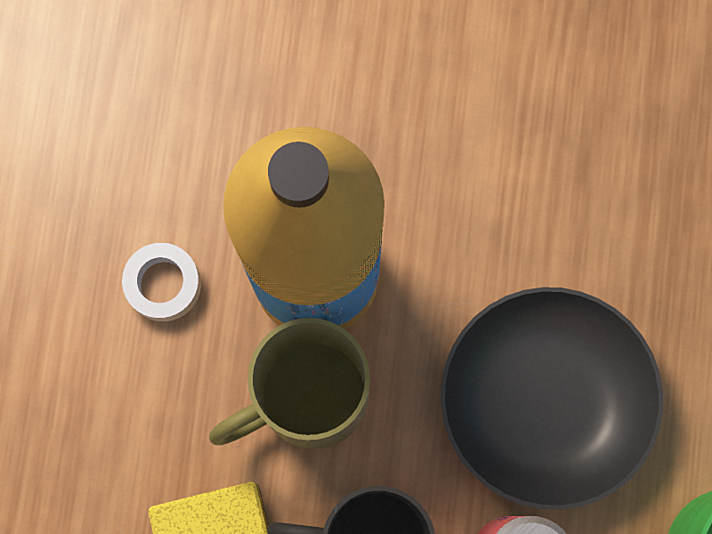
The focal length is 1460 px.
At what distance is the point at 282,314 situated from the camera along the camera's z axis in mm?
932

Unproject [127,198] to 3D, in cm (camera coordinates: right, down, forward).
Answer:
(-16.2, -4.8, 103.3)

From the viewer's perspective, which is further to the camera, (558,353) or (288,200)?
(558,353)

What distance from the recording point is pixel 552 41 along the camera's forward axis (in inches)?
41.42

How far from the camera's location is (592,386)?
3.299ft

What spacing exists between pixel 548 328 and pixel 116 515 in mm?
324

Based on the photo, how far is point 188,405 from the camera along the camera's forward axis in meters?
1.008

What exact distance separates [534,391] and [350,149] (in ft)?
0.960

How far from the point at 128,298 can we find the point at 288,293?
21.3cm

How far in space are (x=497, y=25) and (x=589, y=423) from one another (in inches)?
11.54

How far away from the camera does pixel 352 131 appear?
3.415ft

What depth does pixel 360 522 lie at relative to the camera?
0.990m

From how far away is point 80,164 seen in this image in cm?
103.7

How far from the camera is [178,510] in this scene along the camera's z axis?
3.157 ft

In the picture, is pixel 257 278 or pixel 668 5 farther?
pixel 668 5

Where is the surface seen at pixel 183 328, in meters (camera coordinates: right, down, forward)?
(-0.120, 0.043, 1.017)
